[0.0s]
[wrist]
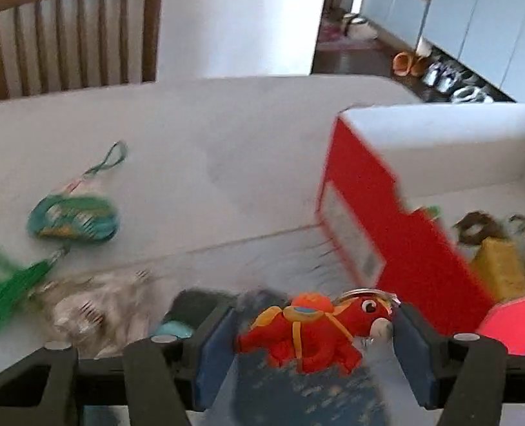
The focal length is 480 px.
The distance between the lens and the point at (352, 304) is 6 inches.
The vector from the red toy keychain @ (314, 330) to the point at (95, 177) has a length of 15 inches.
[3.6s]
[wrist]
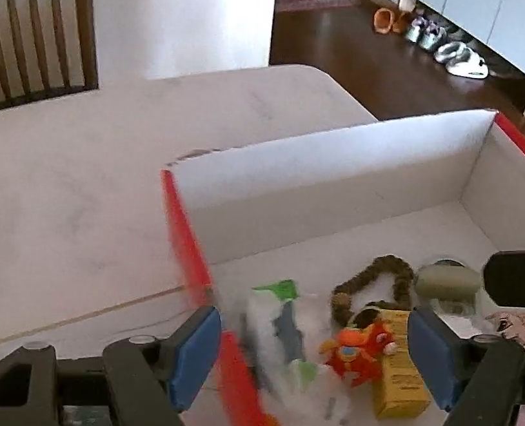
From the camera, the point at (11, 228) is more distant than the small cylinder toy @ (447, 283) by 2 inches.
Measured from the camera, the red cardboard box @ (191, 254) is 10 inches away.
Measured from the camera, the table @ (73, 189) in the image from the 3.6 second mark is 17 inches away.
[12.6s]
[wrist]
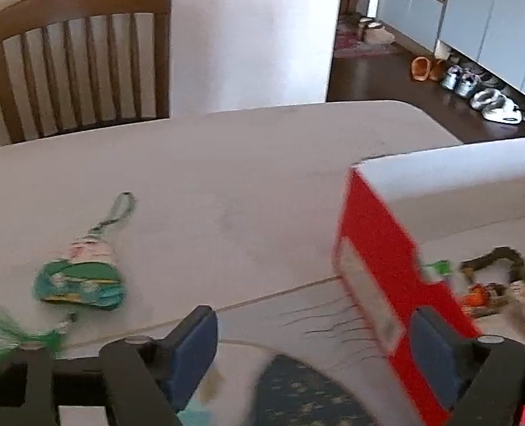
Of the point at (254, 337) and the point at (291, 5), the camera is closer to the point at (254, 337).
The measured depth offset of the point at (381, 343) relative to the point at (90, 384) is 11 inches.
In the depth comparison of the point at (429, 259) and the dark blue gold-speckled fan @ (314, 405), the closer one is the dark blue gold-speckled fan @ (314, 405).
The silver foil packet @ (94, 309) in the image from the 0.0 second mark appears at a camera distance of 12 inches.
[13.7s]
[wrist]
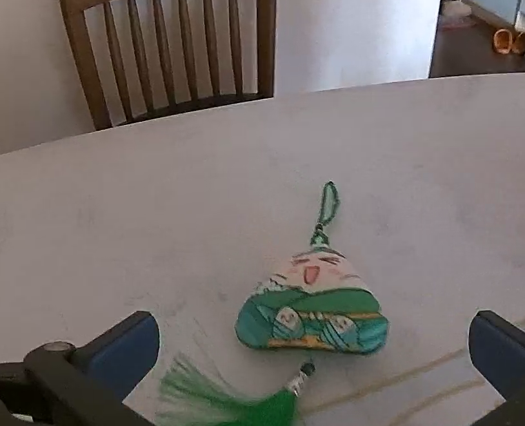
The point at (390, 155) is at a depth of 16 inches.
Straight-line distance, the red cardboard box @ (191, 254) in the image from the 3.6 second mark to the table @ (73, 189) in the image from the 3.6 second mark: 9 inches.
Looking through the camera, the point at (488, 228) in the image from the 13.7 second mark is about 13 inches away.
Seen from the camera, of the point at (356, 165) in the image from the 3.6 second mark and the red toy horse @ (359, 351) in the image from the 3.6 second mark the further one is the point at (356, 165) in the image from the 3.6 second mark.
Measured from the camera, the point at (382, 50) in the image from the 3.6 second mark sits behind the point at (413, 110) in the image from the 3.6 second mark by 14 inches.
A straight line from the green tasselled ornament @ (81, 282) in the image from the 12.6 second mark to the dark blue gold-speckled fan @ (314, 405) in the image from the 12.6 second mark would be 8 inches long.
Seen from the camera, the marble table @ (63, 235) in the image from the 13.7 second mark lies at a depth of 14 inches.
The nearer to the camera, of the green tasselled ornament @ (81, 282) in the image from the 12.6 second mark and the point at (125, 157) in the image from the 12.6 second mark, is the green tasselled ornament @ (81, 282) in the image from the 12.6 second mark.
